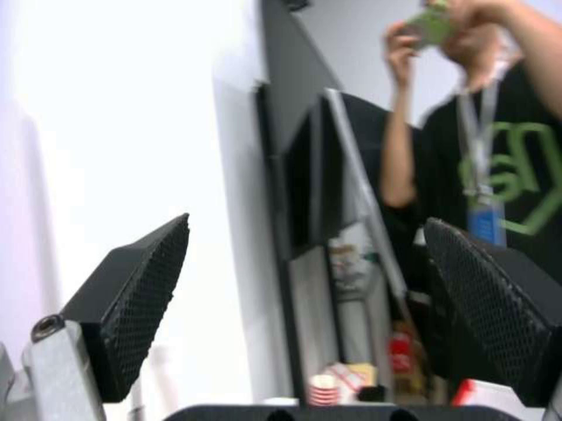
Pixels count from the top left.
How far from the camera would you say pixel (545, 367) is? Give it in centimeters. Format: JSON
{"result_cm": 7}

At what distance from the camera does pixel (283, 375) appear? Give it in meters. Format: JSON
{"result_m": 0.92}

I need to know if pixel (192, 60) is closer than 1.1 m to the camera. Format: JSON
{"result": true}

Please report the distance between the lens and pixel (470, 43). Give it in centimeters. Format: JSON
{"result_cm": 71}

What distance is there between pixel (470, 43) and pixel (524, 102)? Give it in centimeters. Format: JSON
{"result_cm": 17}

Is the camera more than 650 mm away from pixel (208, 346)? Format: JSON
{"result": true}

